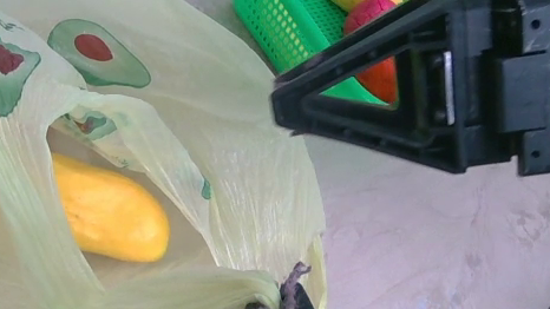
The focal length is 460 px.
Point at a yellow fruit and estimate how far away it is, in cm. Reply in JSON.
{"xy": [118, 222], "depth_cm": 27.8}
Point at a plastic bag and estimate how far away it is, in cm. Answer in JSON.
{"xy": [0, 295], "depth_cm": 26.8}
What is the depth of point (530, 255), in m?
0.525
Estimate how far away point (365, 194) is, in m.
0.451
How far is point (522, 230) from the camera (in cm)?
54.0
